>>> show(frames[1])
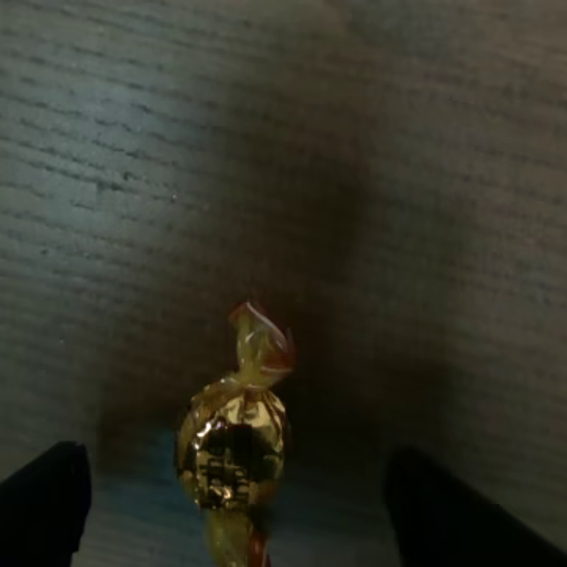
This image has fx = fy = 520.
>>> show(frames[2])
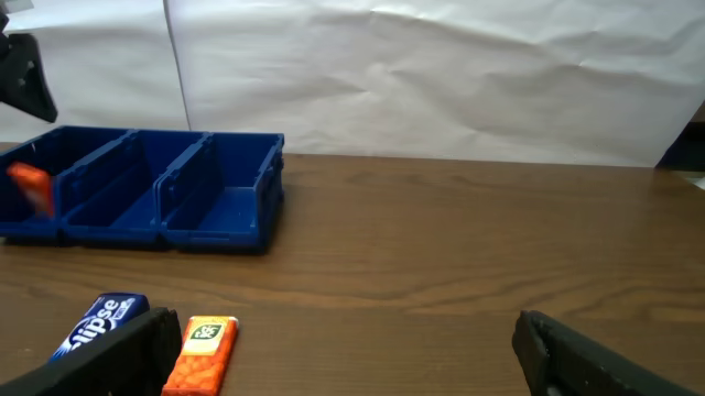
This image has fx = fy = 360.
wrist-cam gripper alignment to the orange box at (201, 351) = Left: 11 centimetres; down: 14 centimetres.
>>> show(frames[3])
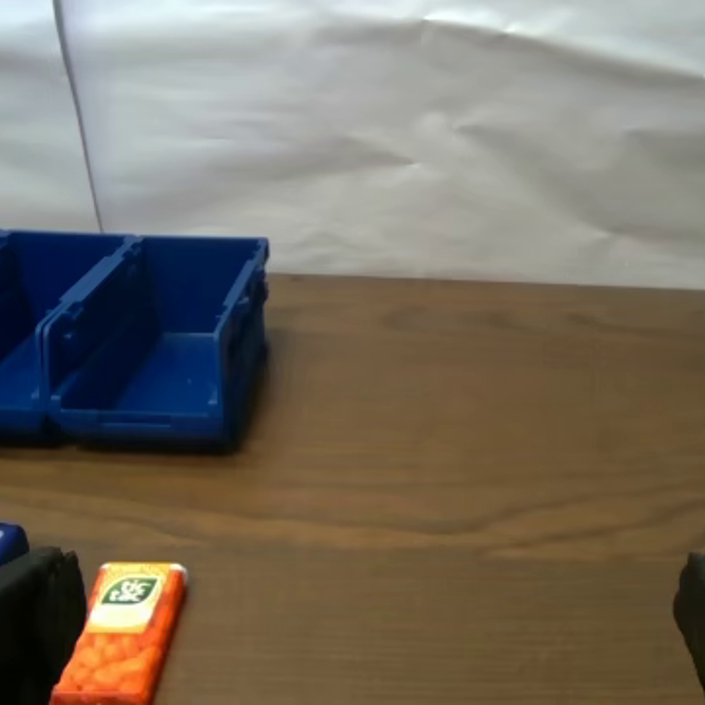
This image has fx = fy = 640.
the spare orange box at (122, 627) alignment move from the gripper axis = Left: 11 centimetres; down: 14 centimetres.
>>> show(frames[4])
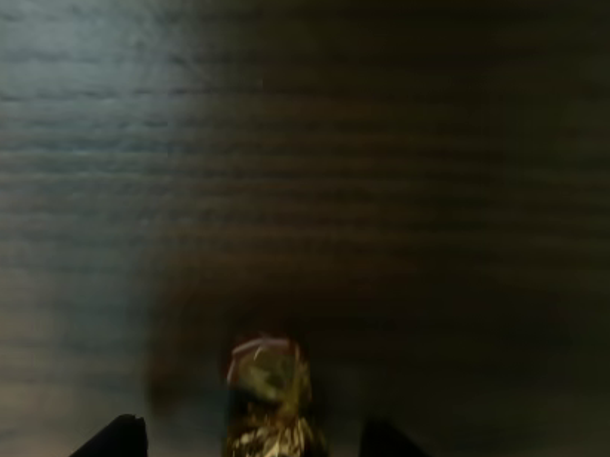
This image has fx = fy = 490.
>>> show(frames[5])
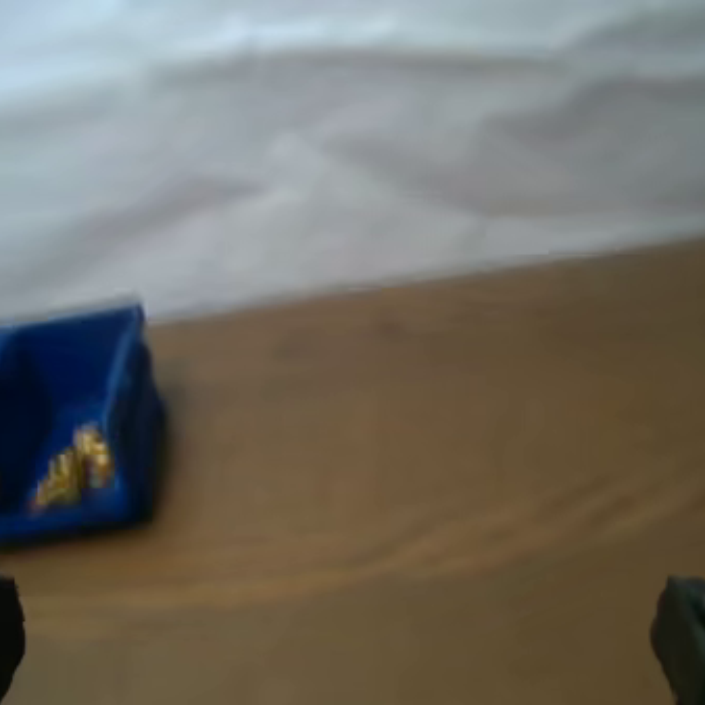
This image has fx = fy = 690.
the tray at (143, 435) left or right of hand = Left.
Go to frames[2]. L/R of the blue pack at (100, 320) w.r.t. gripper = Left.
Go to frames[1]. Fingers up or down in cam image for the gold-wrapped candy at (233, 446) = Up.
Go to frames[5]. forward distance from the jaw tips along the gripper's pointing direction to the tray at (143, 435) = 29 centimetres.
